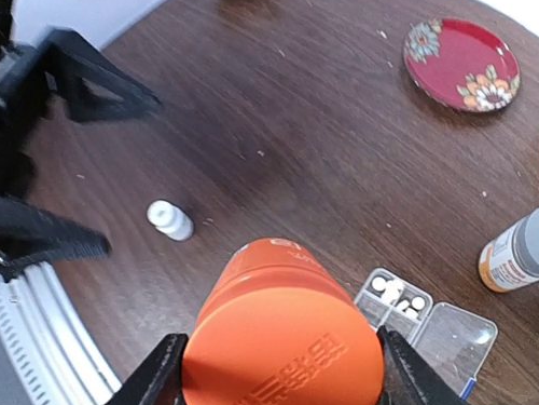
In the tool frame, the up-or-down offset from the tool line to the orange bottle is 1.6 cm up.
